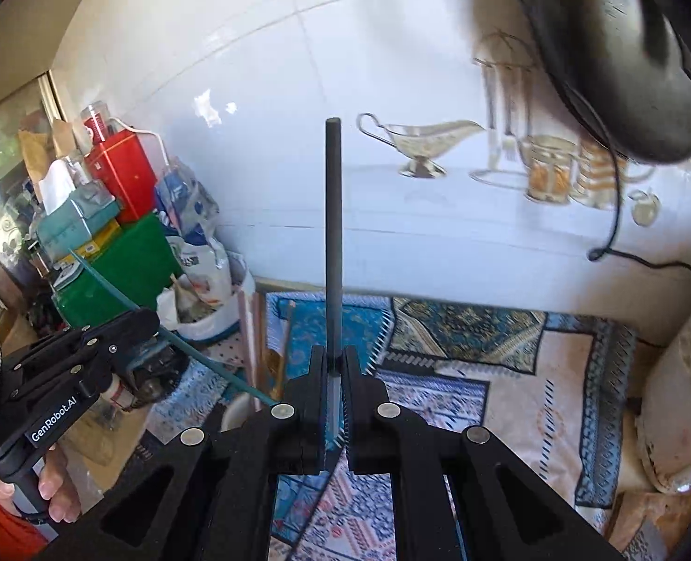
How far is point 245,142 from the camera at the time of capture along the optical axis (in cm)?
35.6

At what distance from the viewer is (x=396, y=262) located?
40.8 cm

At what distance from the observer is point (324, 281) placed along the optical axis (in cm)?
50.4

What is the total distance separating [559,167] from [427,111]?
0.151 m

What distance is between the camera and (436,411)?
0.349 m

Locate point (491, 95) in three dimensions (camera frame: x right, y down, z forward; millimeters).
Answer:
(142, -175, 206)

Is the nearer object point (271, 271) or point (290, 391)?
point (290, 391)

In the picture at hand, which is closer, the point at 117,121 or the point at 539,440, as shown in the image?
the point at 539,440

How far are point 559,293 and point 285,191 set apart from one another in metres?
0.414

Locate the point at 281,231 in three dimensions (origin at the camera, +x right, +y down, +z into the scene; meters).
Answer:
(-0.105, -0.080, 0.458)

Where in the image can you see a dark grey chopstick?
[333, 219]

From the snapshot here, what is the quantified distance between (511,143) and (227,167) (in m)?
0.394

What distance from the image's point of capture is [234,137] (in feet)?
1.166

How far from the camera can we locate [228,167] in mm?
400

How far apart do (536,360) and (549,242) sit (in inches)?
7.58

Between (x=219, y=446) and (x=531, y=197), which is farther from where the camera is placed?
(x=531, y=197)

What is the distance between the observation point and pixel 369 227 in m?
0.383

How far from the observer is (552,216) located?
0.844ft
